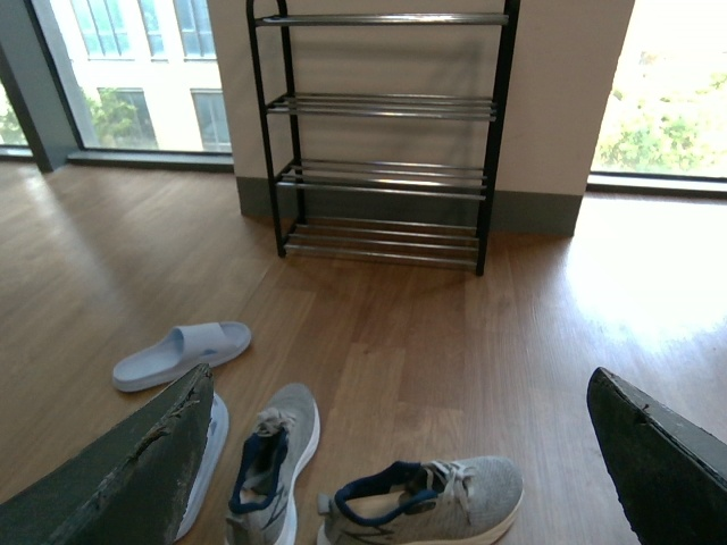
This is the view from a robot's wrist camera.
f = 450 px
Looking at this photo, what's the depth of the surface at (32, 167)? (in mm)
around 1692 mm
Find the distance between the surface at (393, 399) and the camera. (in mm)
around 746 mm
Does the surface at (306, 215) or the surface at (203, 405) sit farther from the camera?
the surface at (306, 215)
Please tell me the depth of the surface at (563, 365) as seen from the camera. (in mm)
around 805 mm
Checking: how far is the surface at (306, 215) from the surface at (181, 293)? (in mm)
around 486 mm
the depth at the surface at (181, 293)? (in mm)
around 1000 mm
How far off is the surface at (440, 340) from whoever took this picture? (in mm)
around 864 mm
